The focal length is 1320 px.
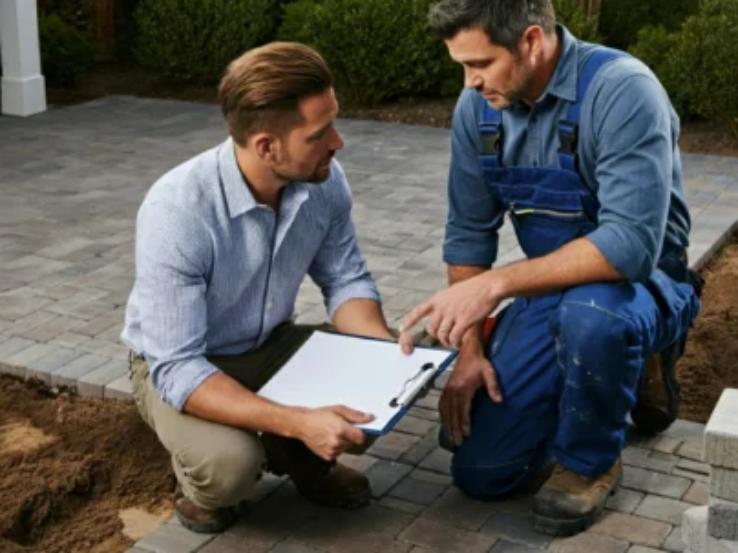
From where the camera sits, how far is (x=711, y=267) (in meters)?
6.56

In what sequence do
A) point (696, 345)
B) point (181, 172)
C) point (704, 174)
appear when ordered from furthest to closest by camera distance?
point (704, 174) → point (696, 345) → point (181, 172)

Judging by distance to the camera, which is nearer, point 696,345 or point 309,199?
point 309,199

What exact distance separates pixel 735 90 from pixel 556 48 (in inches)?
232

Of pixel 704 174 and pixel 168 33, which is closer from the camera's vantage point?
pixel 704 174

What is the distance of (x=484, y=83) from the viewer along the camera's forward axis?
11.9ft

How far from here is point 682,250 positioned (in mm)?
4060

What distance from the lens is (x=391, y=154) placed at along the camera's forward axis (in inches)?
351

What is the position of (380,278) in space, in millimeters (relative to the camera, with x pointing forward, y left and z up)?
(6063, -54, -7)

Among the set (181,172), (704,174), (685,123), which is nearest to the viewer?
(181,172)

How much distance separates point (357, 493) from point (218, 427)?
0.51m

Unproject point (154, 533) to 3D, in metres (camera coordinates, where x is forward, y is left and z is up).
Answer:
(3.70, 0.60, -0.72)

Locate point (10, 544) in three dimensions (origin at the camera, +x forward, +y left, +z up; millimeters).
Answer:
(3790, 1022, -763)

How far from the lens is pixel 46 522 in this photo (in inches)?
156

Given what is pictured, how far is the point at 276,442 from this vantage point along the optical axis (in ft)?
12.4

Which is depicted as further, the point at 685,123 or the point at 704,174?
the point at 685,123

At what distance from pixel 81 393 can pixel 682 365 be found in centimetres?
230

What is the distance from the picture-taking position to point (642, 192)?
139 inches

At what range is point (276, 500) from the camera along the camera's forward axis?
3.88 m

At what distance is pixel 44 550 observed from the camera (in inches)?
149

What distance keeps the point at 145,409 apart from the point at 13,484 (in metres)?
0.64

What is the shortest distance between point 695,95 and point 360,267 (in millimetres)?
6121

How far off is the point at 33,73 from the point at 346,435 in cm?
801
